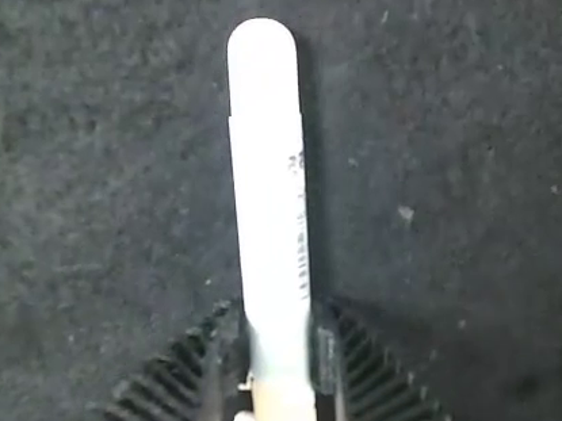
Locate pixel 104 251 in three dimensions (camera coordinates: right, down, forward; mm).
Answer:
(-36, 8, 127)

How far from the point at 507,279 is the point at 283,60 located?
61 millimetres

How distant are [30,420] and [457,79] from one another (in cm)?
11.7

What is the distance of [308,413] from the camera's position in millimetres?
127

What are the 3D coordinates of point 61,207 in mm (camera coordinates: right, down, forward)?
(-44, 0, 126)

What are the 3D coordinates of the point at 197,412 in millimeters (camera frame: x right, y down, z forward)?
(-13, 32, 97)

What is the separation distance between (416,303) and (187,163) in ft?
0.176

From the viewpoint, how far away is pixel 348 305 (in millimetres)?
124

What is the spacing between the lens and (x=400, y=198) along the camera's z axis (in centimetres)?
11.8

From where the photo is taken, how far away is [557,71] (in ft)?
0.367

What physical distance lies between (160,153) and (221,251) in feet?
0.074

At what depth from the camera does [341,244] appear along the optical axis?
0.122m

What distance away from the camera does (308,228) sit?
122 mm

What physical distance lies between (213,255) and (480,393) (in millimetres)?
63

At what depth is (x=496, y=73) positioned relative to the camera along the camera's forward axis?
113 millimetres

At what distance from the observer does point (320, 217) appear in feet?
0.399

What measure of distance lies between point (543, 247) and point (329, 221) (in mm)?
42

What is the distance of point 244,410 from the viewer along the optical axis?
0.129m
